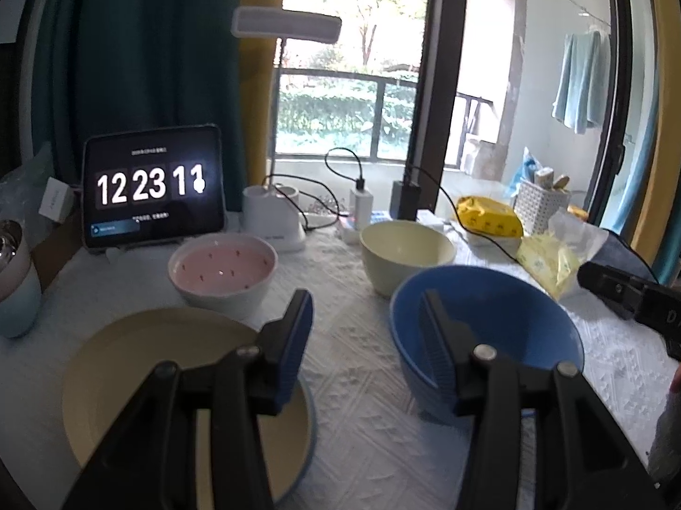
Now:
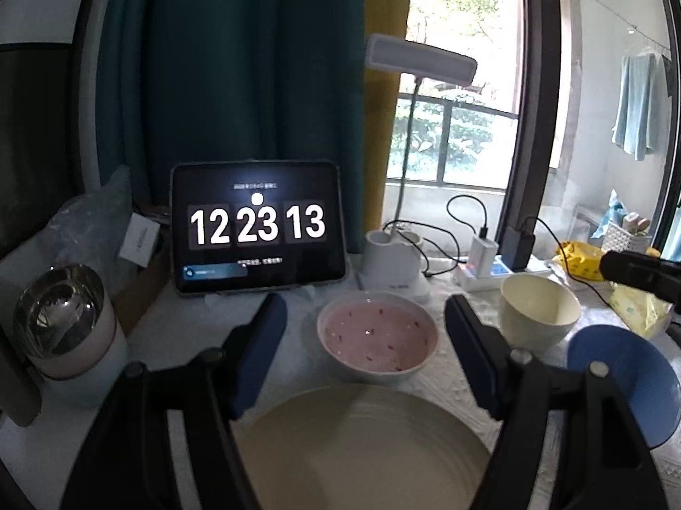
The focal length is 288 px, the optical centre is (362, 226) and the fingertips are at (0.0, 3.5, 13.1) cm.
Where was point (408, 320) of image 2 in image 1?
[259, 259]
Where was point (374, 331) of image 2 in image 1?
[234, 272]
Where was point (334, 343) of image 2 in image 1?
[193, 282]
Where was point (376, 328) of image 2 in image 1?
[235, 270]
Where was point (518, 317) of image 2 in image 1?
[377, 261]
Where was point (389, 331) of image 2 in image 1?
[246, 271]
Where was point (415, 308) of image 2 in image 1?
[264, 247]
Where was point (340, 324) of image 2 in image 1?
[199, 265]
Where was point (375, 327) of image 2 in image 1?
[234, 269]
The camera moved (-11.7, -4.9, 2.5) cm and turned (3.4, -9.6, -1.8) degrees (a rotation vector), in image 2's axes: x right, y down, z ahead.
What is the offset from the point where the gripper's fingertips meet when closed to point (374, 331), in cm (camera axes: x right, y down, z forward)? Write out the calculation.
Match in image 1: (234, 272)
Lens distortion: too large to triangulate
Depth by eye: about 31.7 cm
Right of the camera: about 1.4 cm
Down from the camera: about 12.2 cm
Offset = (right, down, depth) - fingertips = (1.4, 12.2, 31.7) - (0.0, 3.5, 13.1) = (1.4, 8.7, 18.6) cm
If I closed now, would that point be between the fingertips? no
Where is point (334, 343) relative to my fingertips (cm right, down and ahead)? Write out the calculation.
Match in image 1: (193, 282)
Lens distortion: too large to triangulate
Depth by eye: about 28.9 cm
Right of the camera: about -3.0 cm
Down from the camera: about 12.6 cm
Offset = (right, down, depth) - fingertips = (-3.0, 12.6, 28.9) - (0.0, 3.5, 13.1) = (-3.0, 9.1, 15.8) cm
If I closed now, would that point be between the fingertips? no
